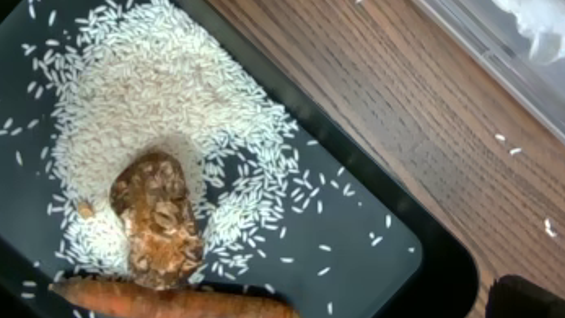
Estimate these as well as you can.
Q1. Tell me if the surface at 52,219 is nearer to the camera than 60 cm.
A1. yep

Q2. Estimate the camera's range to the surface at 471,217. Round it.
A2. 30 cm

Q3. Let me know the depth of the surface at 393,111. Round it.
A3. 29 cm

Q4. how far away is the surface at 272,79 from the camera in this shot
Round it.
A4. 27 cm

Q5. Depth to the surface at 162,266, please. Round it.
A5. 26 cm

